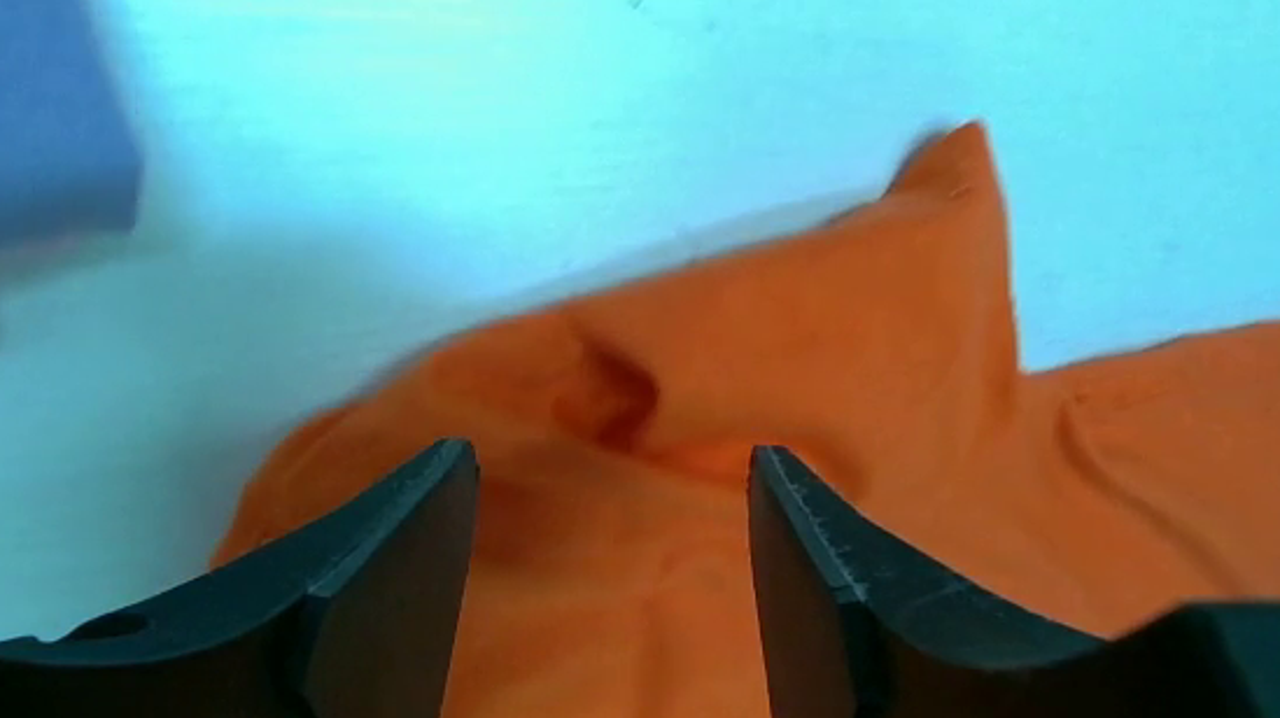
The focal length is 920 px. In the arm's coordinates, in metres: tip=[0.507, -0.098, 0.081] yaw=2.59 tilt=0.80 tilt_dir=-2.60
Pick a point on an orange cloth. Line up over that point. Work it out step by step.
Orange cloth: at (681, 586)
Going straight down, the gripper lands at: (509, 395)
Offset right in the image ≈ 0.047 m
Offset up in the image ≈ -0.058 m
Image right, in the arm's axes = (cos(yaw), sin(yaw)) = (cos(2.59), sin(2.59)) = (-0.852, 0.524)
Image up, in the arm's axes = (-sin(yaw), cos(yaw)) = (-0.524, -0.852)
Move = offset right · image right + offset up · image up = 0.047 · (-0.852, 0.524) + (-0.058) · (-0.524, -0.852) = (-0.010, 0.074) m
Target = tip + move = (0.507, -0.098) + (-0.010, 0.074) = (0.497, -0.024) m
Length of the move = √((-0.010)² + 0.074²) = 0.075 m
Lined up already (within 0.02 m)? 0.075 ≥ 0.02, so no
